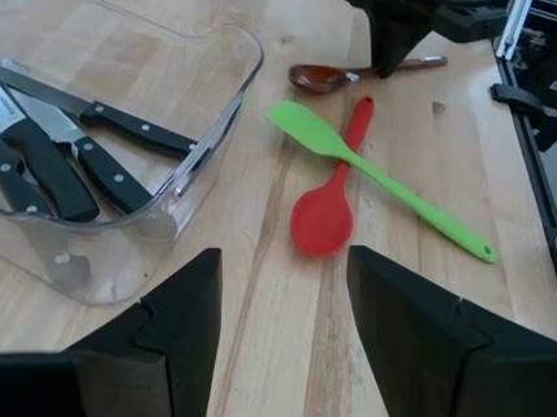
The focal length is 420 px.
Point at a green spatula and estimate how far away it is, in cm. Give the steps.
Position in the image: (296, 120)
Endpoints: (275, 105), (493, 263)
Size in the image = sqrt((493 - 275)^2 + (263 - 105)^2) = 269 px
True size ≈ 19.8 cm
Depth = focal length * true size / size in the image = 420 * 19.8 / 269 = 30.9 cm
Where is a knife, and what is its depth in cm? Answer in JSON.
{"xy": [21, 133], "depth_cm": 28.7}
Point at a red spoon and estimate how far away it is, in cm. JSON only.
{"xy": [322, 214], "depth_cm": 28.6}
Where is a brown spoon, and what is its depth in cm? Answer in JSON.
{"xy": [315, 78], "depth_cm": 38.5}
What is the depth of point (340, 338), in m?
0.24
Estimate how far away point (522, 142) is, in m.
0.41
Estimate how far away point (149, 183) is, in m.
0.29
